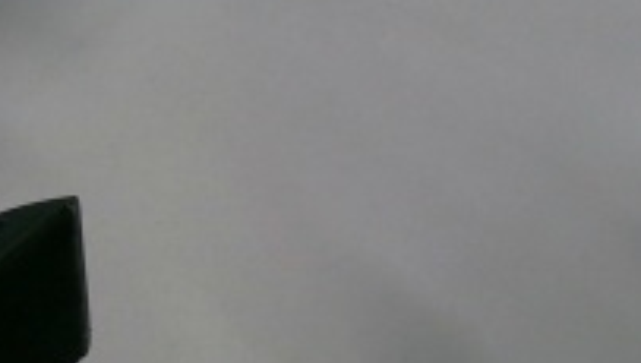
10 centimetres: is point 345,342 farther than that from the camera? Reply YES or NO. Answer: YES.
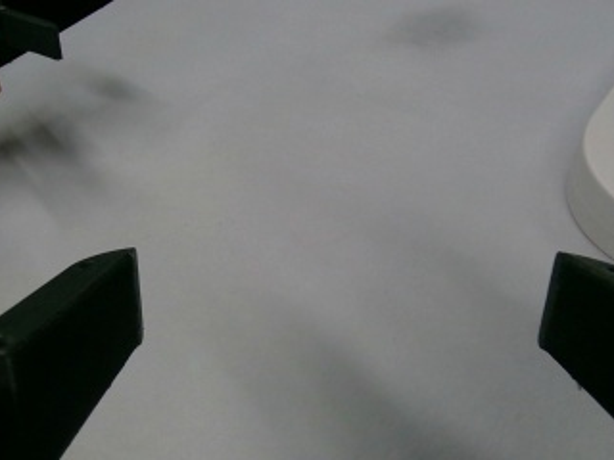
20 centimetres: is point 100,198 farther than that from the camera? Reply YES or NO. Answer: YES.
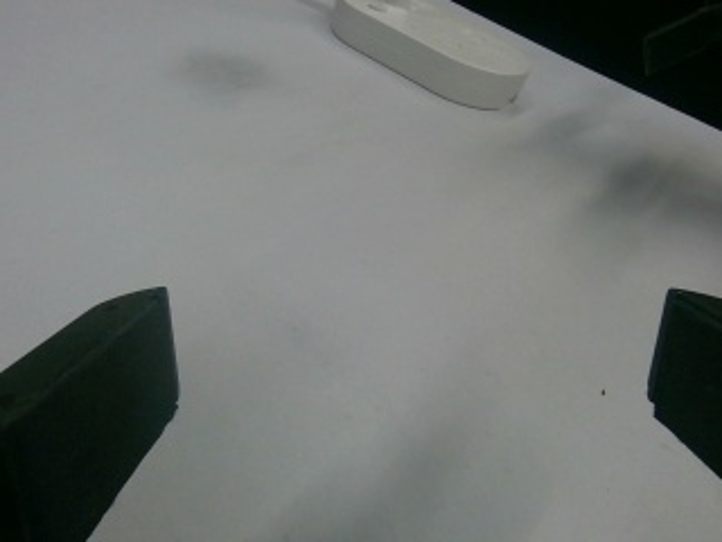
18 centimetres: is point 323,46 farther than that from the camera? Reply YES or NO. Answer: YES.
